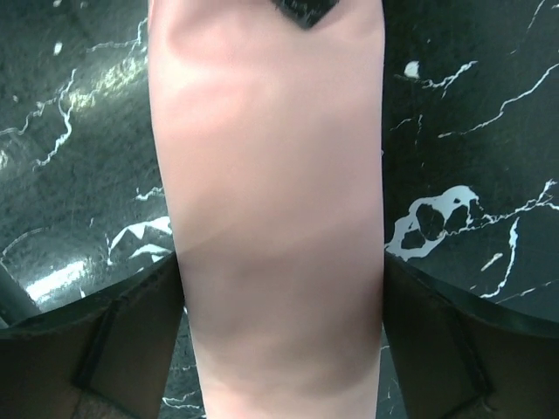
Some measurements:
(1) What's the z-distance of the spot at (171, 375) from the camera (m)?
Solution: 0.17 metres
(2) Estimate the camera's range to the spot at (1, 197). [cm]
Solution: 15 centimetres
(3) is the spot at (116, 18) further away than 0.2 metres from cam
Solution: no
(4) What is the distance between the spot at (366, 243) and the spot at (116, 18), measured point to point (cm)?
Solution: 12 centimetres
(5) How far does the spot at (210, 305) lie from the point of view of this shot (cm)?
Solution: 12 centimetres
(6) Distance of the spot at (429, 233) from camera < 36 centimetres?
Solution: yes
